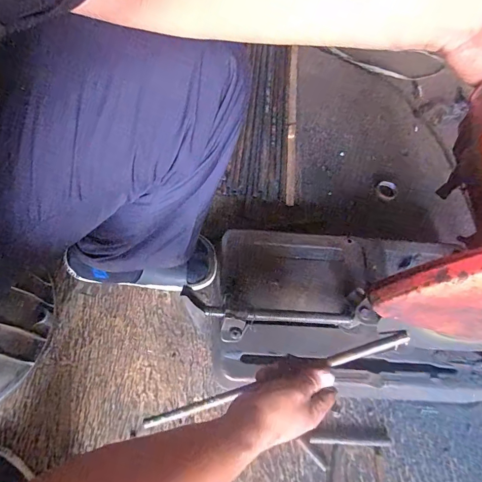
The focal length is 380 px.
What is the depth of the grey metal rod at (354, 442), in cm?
58.5
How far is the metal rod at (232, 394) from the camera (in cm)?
46.6
